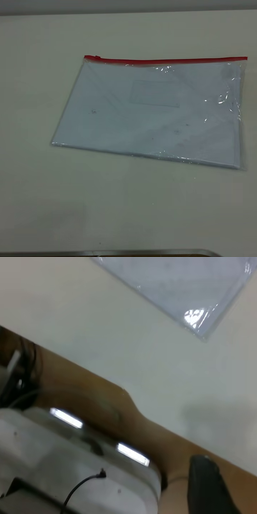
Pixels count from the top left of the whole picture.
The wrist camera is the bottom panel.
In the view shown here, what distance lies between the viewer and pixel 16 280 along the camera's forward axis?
0.553 m

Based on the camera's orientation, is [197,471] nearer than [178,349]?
Yes

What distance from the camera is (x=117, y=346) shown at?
522 millimetres

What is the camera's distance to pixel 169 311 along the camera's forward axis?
0.508m

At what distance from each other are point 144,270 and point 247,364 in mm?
213

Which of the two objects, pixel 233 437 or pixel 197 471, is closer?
pixel 197 471

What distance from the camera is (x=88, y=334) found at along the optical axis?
530mm

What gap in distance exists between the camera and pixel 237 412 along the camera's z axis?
489 mm

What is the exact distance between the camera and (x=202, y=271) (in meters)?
0.500

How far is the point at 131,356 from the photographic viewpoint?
518 millimetres

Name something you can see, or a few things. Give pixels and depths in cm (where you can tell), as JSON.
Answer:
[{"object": "white box", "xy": [60, 471]}, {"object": "bag", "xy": [182, 283], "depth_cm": 50.5}]

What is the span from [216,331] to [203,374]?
67 millimetres

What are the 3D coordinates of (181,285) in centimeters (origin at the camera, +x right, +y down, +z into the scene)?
(8.1, -15.3, 50.6)

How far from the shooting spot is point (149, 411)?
510 mm

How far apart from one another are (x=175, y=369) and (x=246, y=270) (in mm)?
177

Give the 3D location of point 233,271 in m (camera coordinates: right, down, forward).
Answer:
(0.155, -0.169, 0.493)

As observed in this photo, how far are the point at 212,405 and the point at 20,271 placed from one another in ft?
1.264
